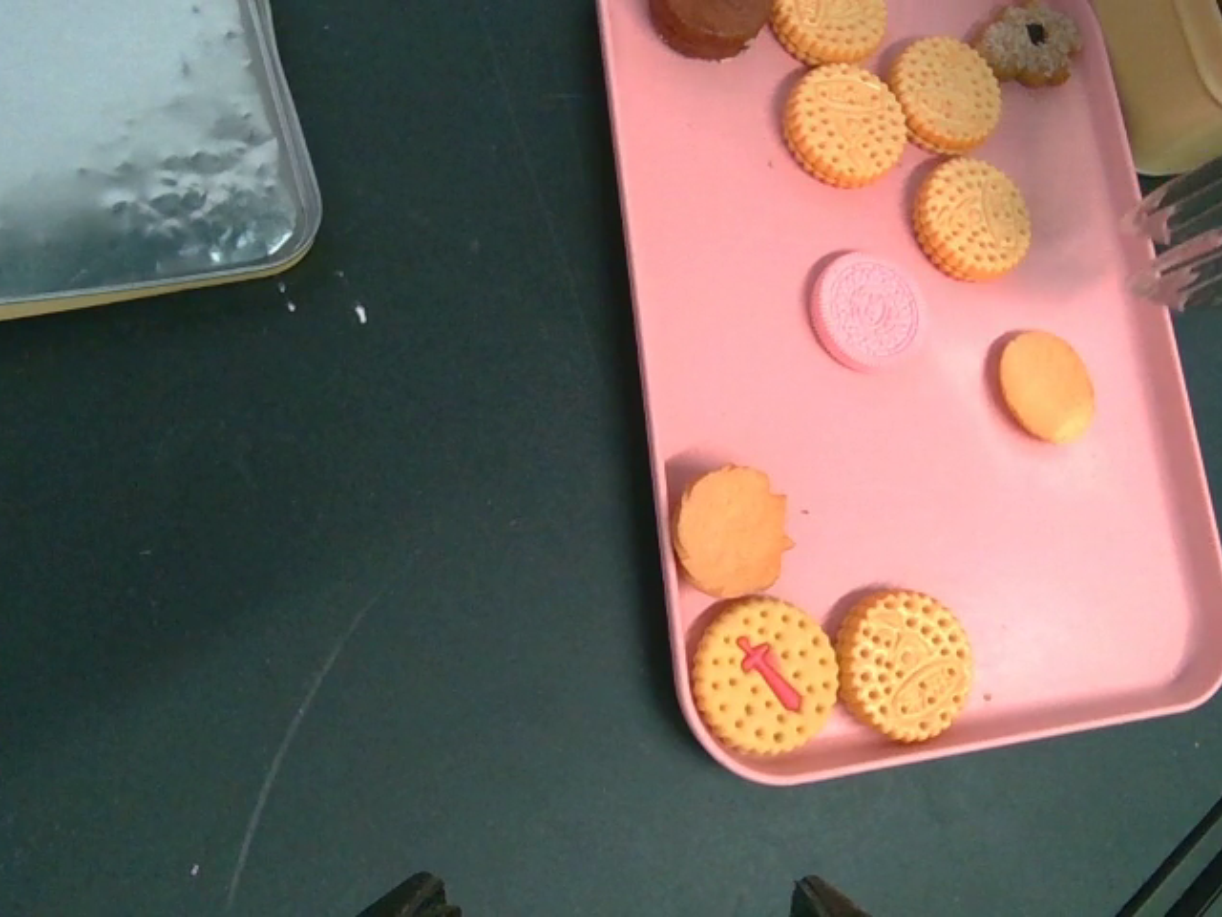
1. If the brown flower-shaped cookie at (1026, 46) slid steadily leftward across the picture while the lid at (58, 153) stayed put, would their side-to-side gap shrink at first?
Yes.
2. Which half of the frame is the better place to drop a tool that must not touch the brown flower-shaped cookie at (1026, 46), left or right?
Left.
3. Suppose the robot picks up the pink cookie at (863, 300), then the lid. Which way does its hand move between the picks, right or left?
Left.
